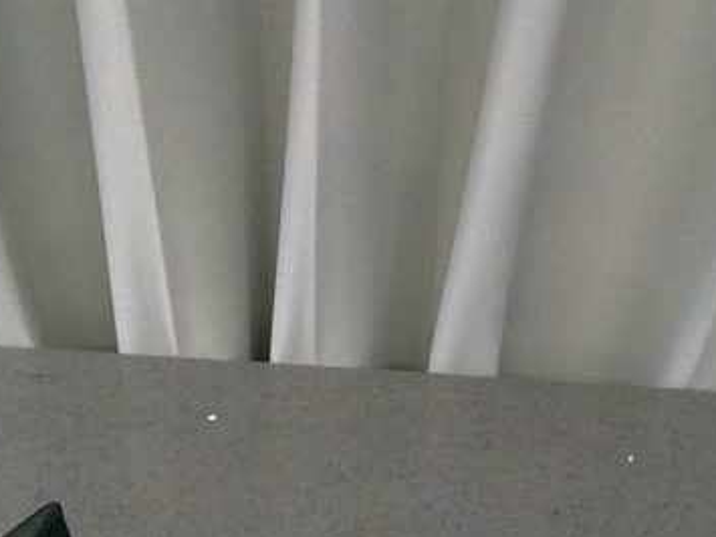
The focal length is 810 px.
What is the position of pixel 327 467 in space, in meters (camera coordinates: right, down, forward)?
(-0.021, 0.136, 0.539)

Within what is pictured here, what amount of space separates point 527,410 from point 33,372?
38.8 cm

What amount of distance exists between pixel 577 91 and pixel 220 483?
1.187ft

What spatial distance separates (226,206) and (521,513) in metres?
0.300

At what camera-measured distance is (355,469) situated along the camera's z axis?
1.767ft

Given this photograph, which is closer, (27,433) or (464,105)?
(27,433)

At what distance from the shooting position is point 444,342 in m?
0.643

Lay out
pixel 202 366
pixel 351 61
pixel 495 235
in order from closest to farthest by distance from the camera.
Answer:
pixel 351 61, pixel 495 235, pixel 202 366

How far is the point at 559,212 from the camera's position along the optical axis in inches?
24.43

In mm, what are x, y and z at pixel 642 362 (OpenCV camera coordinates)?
(237, 79, 676)

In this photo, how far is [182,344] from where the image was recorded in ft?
2.108

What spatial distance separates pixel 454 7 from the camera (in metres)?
0.578

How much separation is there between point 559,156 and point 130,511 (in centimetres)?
38.4

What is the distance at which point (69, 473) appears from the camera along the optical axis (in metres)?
0.514

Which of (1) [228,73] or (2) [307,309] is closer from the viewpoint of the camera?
(1) [228,73]

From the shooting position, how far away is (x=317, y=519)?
1.611ft

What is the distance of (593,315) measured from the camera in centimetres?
67.7

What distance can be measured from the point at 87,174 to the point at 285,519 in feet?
0.998

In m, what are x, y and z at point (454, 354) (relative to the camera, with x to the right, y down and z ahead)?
(0.078, 0.070, 0.647)

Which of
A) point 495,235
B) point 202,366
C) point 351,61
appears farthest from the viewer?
point 202,366

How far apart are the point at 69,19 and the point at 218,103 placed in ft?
0.379

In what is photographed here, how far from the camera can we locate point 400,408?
0.607m

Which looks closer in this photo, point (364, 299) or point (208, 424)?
point (208, 424)
